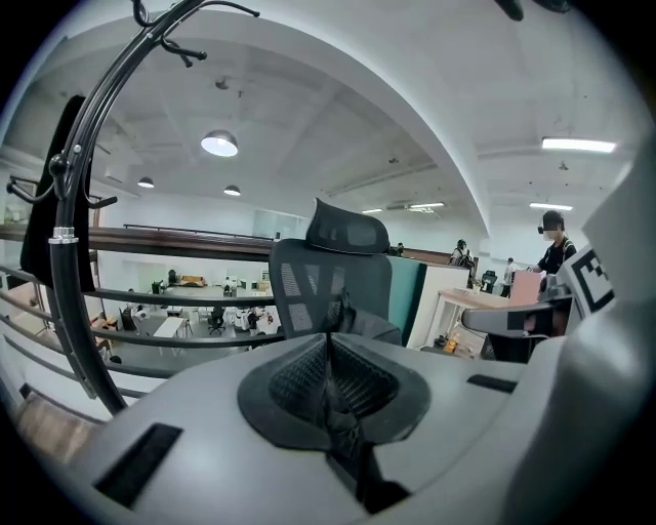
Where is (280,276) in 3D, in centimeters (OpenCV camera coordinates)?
(-11.0, 4.1, 36.6)

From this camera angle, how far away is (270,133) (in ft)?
8.664

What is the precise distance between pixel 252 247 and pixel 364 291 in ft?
1.374

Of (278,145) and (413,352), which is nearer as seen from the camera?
(413,352)

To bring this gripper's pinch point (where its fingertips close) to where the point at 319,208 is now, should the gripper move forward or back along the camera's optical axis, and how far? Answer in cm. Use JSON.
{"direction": "forward", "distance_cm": 30.0}

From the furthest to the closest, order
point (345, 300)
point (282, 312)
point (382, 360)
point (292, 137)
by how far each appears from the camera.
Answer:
point (292, 137)
point (345, 300)
point (282, 312)
point (382, 360)

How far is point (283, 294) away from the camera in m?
0.366

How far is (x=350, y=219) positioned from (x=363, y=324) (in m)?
0.346

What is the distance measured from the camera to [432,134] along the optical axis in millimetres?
980

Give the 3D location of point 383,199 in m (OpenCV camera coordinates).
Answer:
(2.186, -2.270, 5.409)

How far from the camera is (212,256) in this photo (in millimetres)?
433

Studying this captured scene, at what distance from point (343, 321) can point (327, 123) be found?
3.486 meters

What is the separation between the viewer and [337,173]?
436.3 centimetres

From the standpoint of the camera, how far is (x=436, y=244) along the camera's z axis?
16.409ft

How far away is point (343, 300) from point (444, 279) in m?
1.218

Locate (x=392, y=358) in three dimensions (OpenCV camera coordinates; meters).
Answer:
(0.031, 0.047, 0.063)

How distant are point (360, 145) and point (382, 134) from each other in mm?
598

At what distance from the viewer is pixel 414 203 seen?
4.770 metres

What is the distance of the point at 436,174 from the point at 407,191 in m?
1.226

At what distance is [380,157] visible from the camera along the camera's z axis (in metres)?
3.265

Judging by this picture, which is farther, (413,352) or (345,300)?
(345,300)

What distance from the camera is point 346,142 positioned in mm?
2939

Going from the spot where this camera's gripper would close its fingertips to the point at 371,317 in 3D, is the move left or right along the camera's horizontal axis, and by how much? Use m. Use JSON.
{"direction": "right", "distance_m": 0.114}

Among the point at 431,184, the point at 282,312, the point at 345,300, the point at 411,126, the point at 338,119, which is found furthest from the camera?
the point at 431,184

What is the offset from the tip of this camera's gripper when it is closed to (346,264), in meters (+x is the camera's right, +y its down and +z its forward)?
(0.062, -0.039, 0.396)

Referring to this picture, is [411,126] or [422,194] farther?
[422,194]

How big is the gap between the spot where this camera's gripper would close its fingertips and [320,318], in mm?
327
